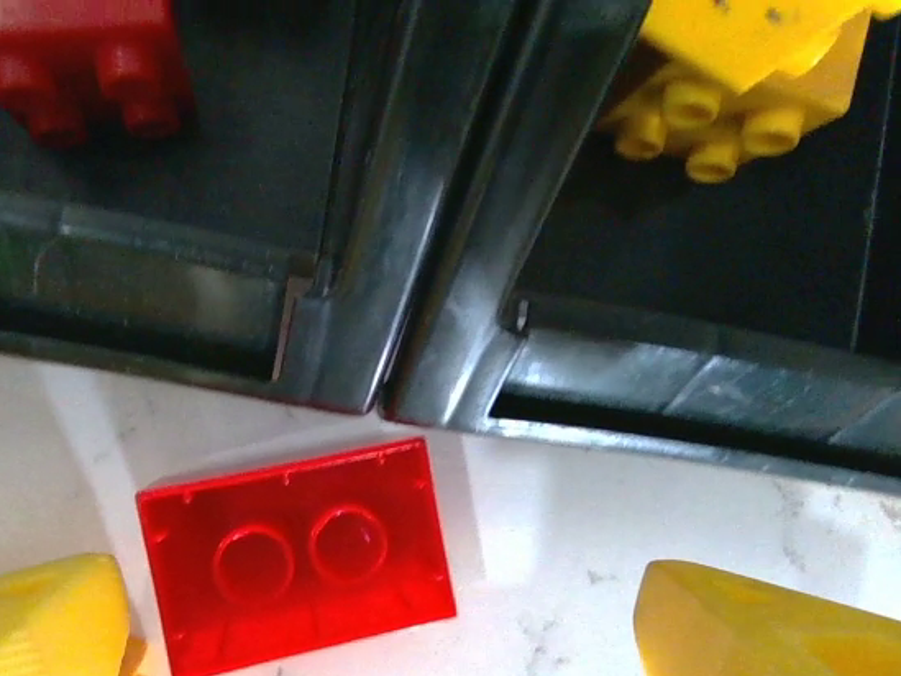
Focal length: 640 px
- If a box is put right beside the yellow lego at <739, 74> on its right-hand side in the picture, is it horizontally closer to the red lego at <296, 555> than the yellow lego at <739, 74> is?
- no
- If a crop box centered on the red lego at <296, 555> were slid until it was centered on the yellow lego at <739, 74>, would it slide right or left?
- right
